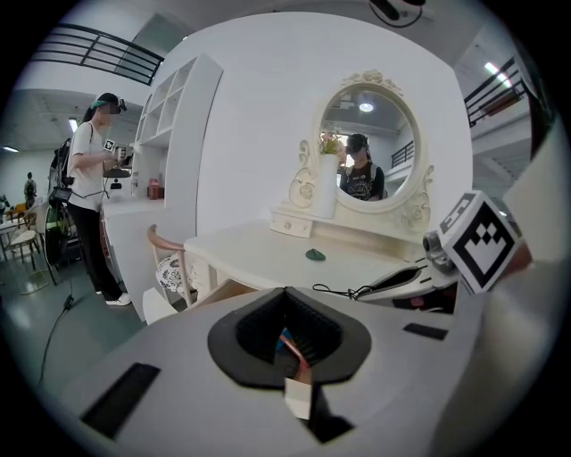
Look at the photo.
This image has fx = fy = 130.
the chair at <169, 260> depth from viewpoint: 67.9 centimetres.
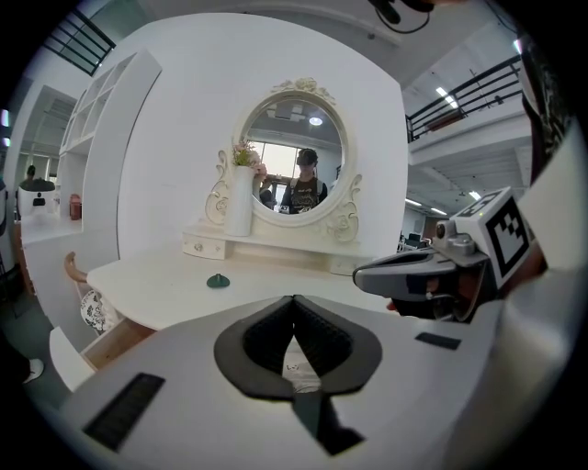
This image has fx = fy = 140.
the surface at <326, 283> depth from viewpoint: 41.4 centimetres.
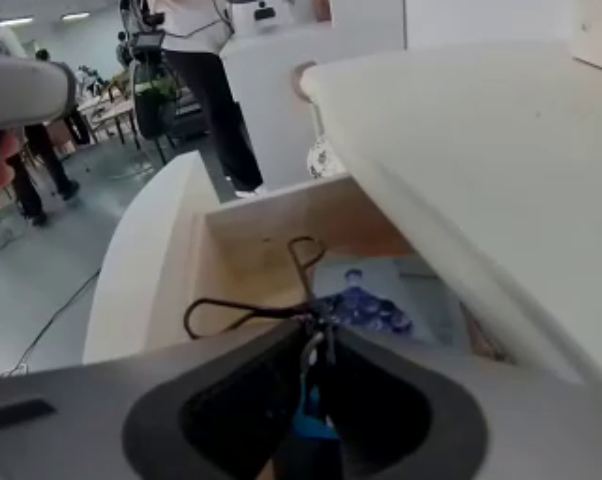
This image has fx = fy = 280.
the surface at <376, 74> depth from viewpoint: 23.5 centimetres.
